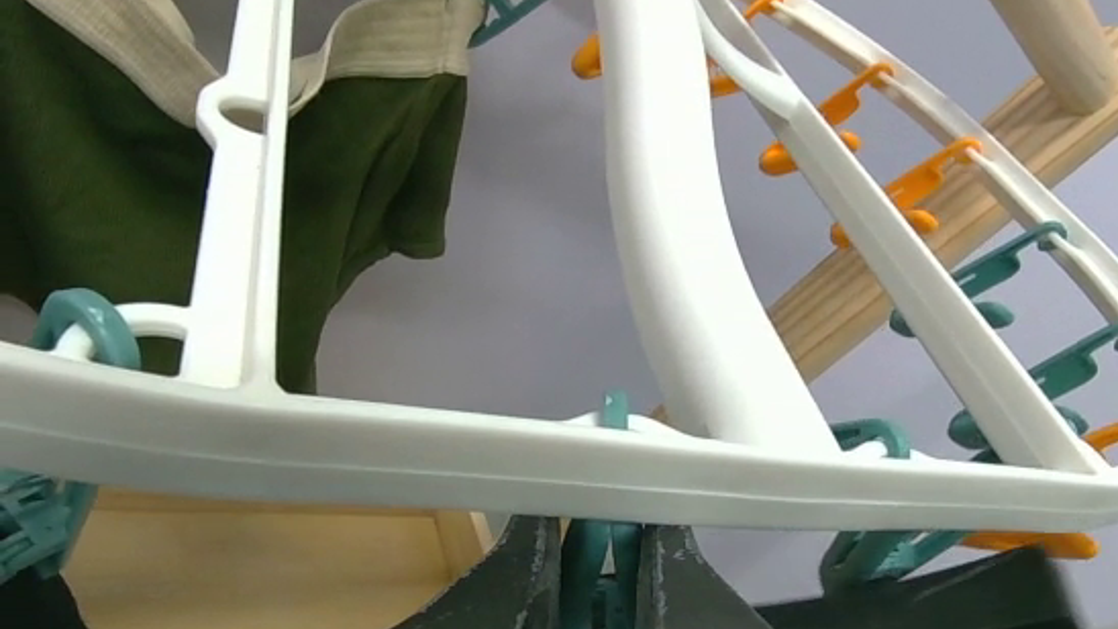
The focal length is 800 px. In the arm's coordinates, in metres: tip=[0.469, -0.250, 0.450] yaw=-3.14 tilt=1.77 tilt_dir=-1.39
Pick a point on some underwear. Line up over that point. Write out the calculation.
Underwear: pixel (107, 158)
Spot straight below the gripper: (618, 502)
Error right in the picture ≈ -0.162 m
Error up in the picture ≈ 0.198 m
Picture right, in the arm's axes = (cos(yaw), sin(yaw)) = (cos(-3.14), sin(-3.14)) = (-1.000, -0.002)
Picture up, in the arm's axes = (-sin(yaw), cos(yaw)) = (0.002, -1.000)
Move = error right × picture right + error up × picture up = -0.162 × (-1.000, -0.002) + 0.198 × (0.002, -1.000) = (0.162, -0.198) m
Target = tip + move = (0.469, -0.250) + (0.162, -0.198) = (0.631, -0.448) m
Length of the move = √(0.162² + (-0.198)²) = 0.256 m
Lined up before moving (within 0.02 m)? 0.256 ≥ 0.02, so no
